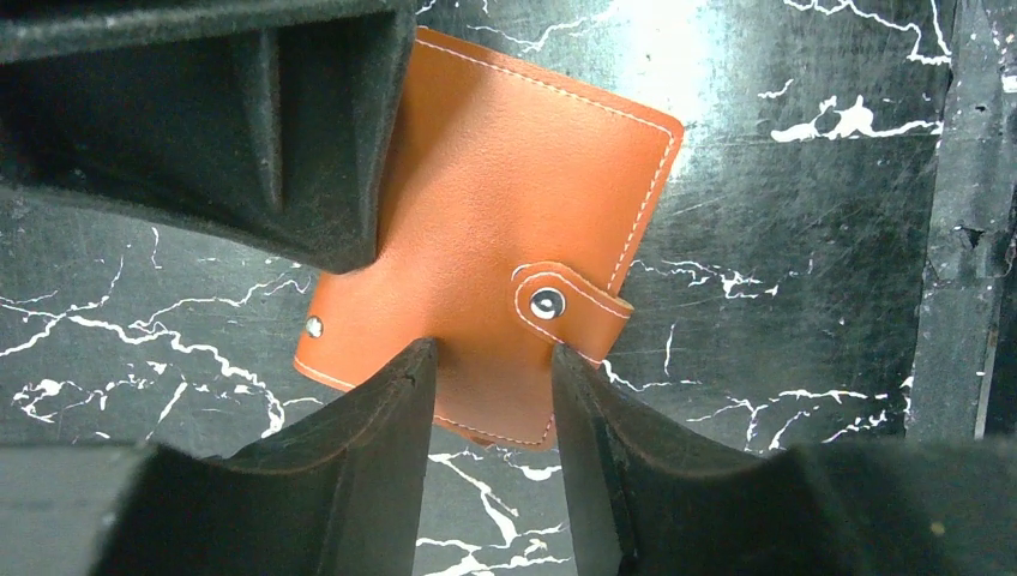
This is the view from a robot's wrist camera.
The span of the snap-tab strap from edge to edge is 21 mm.
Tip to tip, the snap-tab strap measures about 33 mm.
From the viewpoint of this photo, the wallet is 135 mm away.
